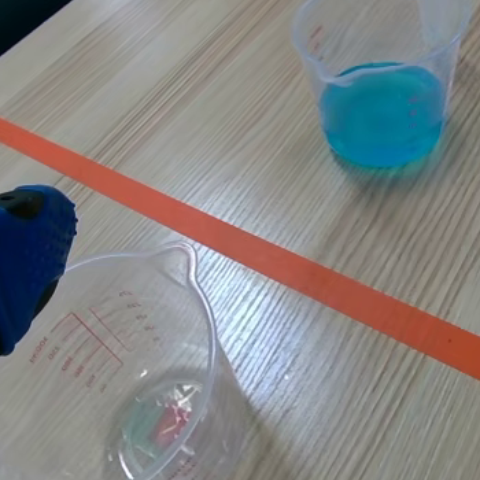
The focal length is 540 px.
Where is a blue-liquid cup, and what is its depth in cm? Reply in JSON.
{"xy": [376, 37], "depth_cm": 34.5}
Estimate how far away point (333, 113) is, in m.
0.302
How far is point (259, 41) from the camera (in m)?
0.446
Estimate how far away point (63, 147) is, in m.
0.415
